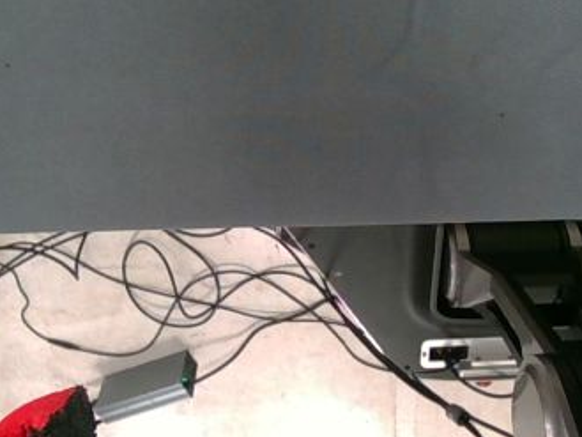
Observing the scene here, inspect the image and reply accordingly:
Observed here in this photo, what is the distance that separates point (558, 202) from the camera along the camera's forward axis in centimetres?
24.1

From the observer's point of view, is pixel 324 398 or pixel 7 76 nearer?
pixel 7 76

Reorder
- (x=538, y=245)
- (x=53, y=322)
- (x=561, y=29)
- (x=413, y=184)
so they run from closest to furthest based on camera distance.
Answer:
1. (x=561, y=29)
2. (x=413, y=184)
3. (x=538, y=245)
4. (x=53, y=322)

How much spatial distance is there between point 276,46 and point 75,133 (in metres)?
0.072

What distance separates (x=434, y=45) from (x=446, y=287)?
748mm

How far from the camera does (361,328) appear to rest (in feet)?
3.169

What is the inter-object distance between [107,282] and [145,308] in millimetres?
90

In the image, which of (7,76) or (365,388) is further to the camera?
(365,388)

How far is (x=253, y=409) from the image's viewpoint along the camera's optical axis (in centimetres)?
143.5

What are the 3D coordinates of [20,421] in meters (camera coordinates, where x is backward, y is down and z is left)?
(-0.081, 0.024, 0.032)

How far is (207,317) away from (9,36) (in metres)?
1.140

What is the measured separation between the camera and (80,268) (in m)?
1.270

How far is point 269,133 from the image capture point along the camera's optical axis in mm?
228

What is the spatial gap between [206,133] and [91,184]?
4.4cm

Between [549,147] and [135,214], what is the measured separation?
5.66 inches

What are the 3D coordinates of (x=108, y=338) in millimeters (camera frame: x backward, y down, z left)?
(-1361, 238, 358)

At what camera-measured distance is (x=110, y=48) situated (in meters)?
0.213

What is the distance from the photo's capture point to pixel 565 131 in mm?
226

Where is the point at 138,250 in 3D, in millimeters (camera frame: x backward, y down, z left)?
(-1249, 58, 272)

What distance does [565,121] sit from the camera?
0.225 metres

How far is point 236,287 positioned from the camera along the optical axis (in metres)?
1.285

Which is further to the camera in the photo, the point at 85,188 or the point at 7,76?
the point at 85,188

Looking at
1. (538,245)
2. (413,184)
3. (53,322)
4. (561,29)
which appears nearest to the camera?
(561,29)
